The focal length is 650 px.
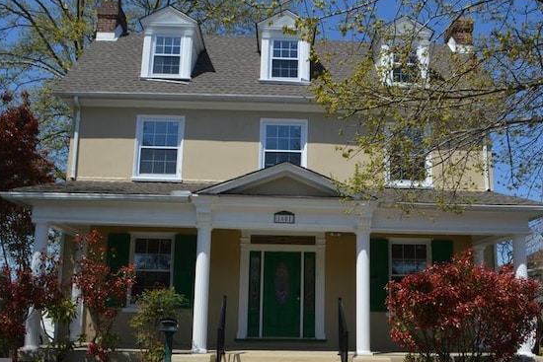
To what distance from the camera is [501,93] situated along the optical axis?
9418 mm

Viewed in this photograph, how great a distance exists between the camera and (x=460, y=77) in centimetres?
953

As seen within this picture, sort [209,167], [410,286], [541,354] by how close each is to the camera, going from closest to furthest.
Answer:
[410,286]
[209,167]
[541,354]

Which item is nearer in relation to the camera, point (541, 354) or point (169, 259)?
point (169, 259)

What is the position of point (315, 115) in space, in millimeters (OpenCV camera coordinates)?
(1049, -1557, 15428)

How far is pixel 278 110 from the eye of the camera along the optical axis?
15.4m

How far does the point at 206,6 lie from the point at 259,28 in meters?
11.0

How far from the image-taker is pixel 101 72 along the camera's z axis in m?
16.2

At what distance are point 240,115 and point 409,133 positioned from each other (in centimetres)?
523

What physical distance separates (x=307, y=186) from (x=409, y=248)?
389 cm

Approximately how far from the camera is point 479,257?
16.0 metres

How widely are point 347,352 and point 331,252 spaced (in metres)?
3.83

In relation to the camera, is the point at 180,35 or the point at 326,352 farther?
the point at 180,35

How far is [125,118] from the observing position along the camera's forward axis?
15338 millimetres

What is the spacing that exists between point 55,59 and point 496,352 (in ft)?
65.8

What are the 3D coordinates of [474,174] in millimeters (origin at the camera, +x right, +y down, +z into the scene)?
(4819, -165, 15442)

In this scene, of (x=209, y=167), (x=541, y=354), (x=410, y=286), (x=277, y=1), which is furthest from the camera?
(x=541, y=354)

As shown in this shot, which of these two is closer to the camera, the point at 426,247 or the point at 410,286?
the point at 410,286

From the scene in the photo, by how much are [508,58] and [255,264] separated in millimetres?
8181

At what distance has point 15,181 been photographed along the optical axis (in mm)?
15446

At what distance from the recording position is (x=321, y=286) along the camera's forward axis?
1513 cm

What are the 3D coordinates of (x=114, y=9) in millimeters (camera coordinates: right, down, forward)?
(-4508, -4918, 18340)

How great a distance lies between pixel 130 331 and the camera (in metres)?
14.8
